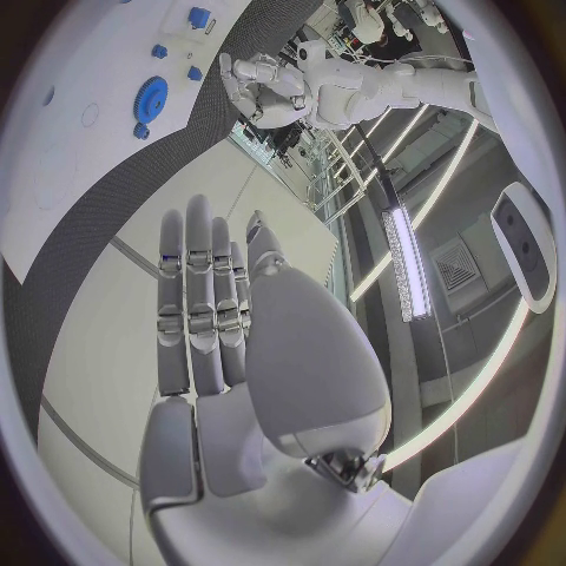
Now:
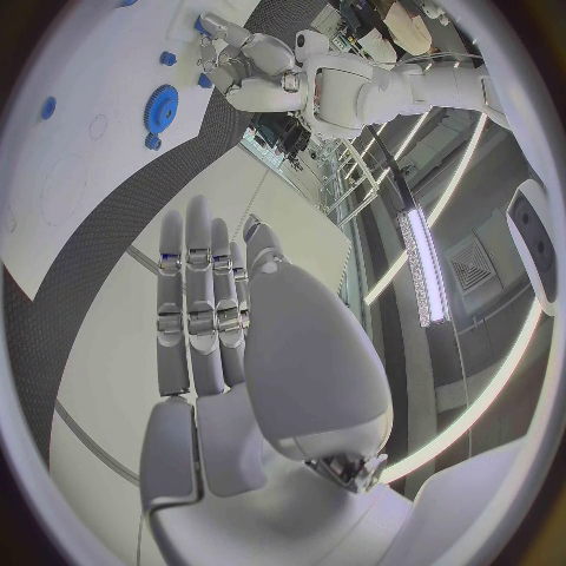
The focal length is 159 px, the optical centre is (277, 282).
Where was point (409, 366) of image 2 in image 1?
[394, 362]
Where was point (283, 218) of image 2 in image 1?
[270, 213]
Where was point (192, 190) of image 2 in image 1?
[180, 182]
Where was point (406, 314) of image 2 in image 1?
[391, 311]
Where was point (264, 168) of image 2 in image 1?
[253, 163]
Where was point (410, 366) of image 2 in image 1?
[395, 362]
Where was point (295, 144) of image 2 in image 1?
[285, 140]
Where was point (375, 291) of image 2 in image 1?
[361, 289]
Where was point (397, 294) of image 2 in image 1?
[383, 291]
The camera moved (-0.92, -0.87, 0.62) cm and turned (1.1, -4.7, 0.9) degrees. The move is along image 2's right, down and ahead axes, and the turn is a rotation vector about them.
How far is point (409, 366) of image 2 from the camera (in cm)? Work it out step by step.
Match in image 1: (394, 362)
Lens distortion: too large to triangulate
Depth by eye ≈ 148.6 cm
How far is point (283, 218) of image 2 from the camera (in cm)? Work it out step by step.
Match in image 1: (270, 213)
Lens distortion: too large to triangulate
Depth by eye ≈ 113.5 cm
